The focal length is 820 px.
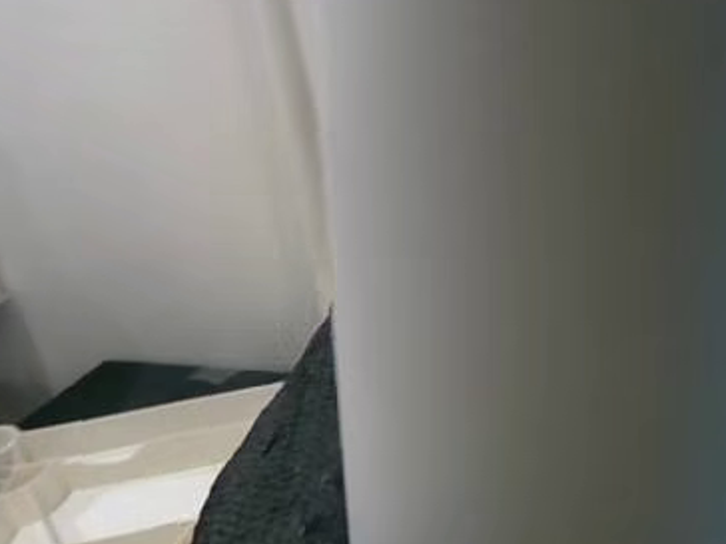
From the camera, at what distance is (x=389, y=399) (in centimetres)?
6.3

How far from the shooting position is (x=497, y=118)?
1.97 inches

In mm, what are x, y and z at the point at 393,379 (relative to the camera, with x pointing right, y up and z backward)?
(2, -8, -62)

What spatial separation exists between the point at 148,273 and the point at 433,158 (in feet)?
2.710

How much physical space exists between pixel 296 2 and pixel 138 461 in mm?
381

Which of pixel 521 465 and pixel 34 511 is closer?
pixel 521 465

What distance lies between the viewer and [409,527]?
0.212 ft

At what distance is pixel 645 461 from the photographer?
5.6cm

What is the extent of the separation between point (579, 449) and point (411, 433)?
1.3cm

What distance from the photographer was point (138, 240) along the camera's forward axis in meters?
0.831

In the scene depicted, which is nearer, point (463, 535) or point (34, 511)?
point (463, 535)

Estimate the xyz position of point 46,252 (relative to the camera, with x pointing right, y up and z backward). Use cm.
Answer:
(-32.2, 2.2, -89.0)

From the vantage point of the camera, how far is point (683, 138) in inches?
1.86

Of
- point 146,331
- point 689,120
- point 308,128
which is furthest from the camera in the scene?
point 146,331

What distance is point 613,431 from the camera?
0.055 m

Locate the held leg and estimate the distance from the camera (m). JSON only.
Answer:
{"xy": [625, 250], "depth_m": 0.050}

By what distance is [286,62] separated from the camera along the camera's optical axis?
0.604m

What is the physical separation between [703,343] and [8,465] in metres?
0.736
